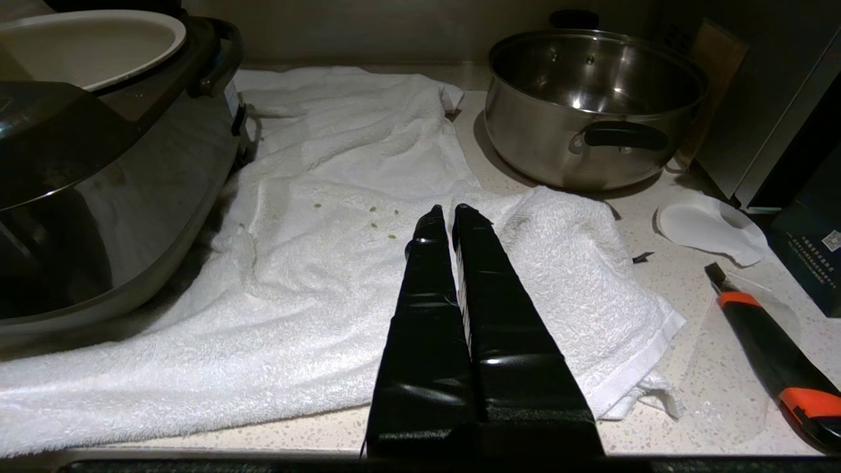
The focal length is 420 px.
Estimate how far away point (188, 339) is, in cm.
33.6
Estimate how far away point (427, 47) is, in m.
0.692
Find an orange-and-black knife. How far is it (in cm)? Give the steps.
Pixel: (774, 349)
Endpoints: (765, 387), (803, 352)
Span in pixels = √((803 - 765)² + (387 - 352)²) = 52 px
Real span ≈ 4.0 cm
Depth = focal length · real span / span in pixels = 420 · 4.0 / 52 = 32.3 cm
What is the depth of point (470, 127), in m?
0.585
